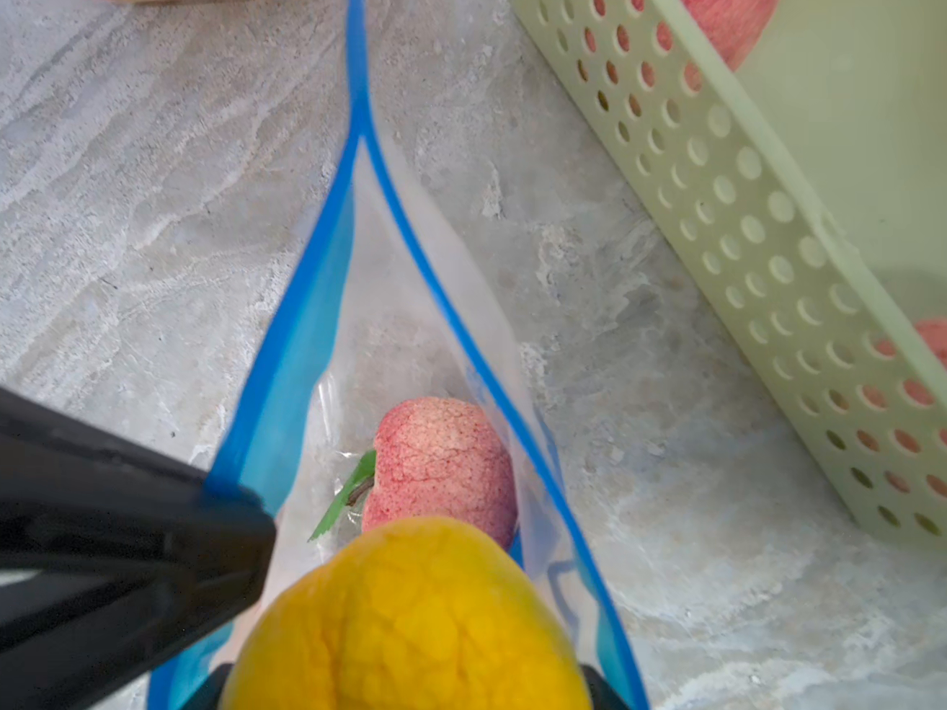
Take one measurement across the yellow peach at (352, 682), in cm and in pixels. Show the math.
Physical size ≈ 5.4 cm
Edge pixels: (226, 682), (585, 682)
Size in the image = 585 - 226 = 359 px
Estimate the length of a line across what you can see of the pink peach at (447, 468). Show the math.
Physical size ≈ 5.0 cm
Edge pixels: (374, 460), (513, 477)
Size in the image = sqrt((513 - 374)^2 + (477 - 460)^2) = 140 px
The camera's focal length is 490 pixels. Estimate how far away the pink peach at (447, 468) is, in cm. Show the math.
Distance = focal length * physical size / size in the image = 490 * 5.0 / 140 = 17.5 cm
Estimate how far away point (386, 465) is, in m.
0.171
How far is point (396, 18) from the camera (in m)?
0.241
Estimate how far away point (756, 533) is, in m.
0.204
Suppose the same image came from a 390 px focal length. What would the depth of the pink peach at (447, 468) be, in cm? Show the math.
Distance = focal length * physical size / size in the image = 390 * 5.0 / 140 = 13.9 cm
